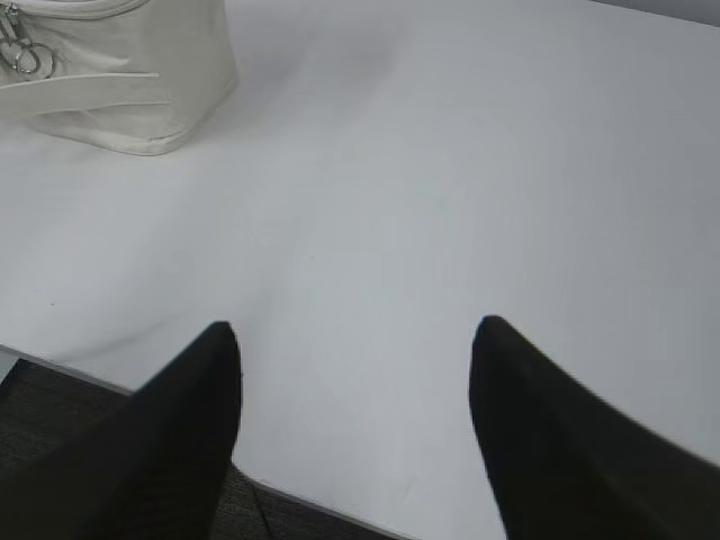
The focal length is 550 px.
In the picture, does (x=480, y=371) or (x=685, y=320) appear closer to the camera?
(x=480, y=371)

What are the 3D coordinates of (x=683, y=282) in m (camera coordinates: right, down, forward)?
(0.220, 0.023, 0.382)

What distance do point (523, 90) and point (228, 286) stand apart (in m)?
0.33

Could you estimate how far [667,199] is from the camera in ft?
1.41

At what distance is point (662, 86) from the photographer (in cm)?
51.8

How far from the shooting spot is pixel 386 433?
12.47 inches

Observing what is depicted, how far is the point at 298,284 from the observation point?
1.245 feet

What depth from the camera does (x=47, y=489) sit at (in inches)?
2.53

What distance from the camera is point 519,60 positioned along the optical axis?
1.776 ft

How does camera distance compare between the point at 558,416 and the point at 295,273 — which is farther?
the point at 295,273

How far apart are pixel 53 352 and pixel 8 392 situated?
36.63 inches

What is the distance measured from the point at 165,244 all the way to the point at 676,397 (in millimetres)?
348

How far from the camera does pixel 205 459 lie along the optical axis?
0.317ft

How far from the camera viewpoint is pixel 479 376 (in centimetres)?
11.2

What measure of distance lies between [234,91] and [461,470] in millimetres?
377

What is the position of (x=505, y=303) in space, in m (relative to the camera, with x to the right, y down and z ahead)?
(0.096, 0.036, 0.371)

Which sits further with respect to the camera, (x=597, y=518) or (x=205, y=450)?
(x=205, y=450)
